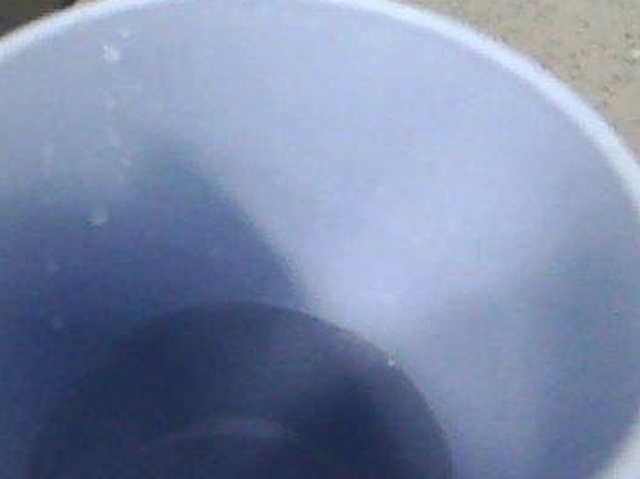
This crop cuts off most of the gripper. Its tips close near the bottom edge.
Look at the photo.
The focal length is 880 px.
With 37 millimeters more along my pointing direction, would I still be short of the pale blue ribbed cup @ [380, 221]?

No.

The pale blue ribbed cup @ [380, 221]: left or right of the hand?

Right.

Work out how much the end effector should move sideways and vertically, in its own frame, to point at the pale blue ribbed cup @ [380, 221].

20 millimeters to the right, then 25 millimeters up.

